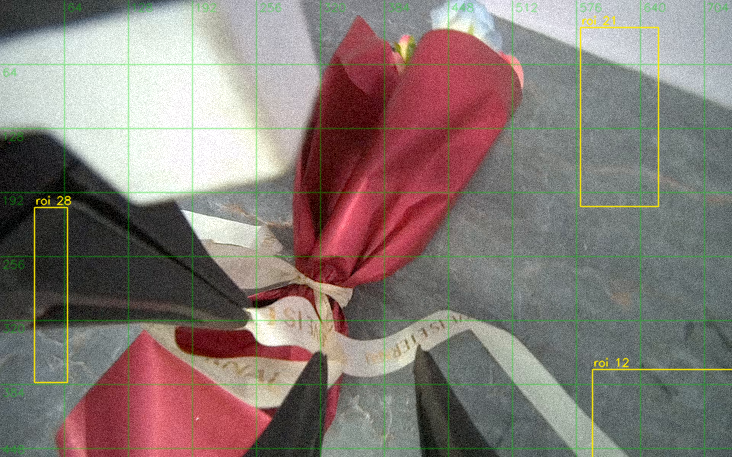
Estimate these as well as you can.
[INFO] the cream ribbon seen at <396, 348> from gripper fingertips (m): 0.135
